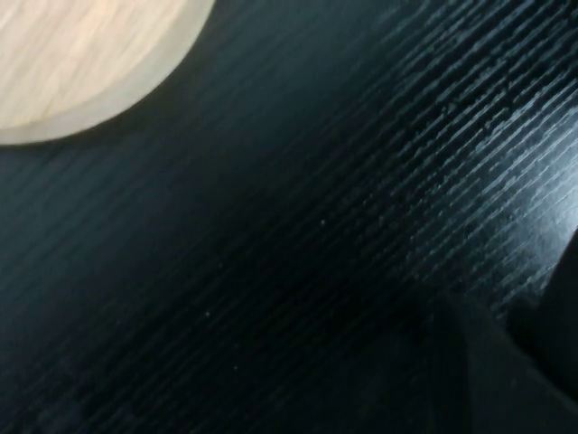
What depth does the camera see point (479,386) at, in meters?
approx. 0.083 meters

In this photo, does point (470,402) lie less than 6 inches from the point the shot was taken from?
yes

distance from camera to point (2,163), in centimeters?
approx. 14.8 centimeters

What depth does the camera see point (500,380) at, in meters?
approx. 0.085 meters

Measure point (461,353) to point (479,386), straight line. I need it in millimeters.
approx. 11 millimeters

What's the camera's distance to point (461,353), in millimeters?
approx. 94 millimeters

